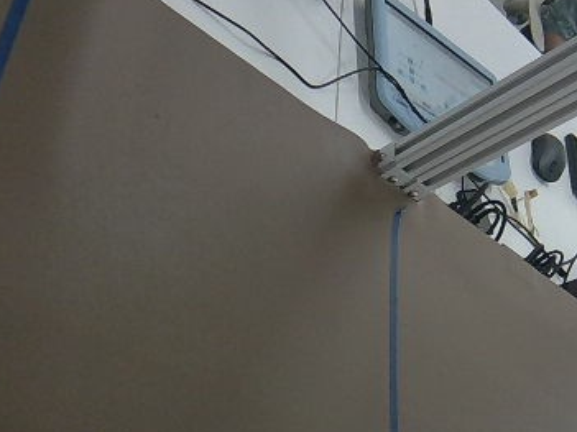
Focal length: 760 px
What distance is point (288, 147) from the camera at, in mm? 704 millimeters
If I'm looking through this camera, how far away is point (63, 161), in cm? 52.8 centimeters
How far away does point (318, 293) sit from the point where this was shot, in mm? 651 millimeters
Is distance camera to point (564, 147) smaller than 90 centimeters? no
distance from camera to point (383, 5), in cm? 110.1 centimeters
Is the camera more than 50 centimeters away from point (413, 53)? yes
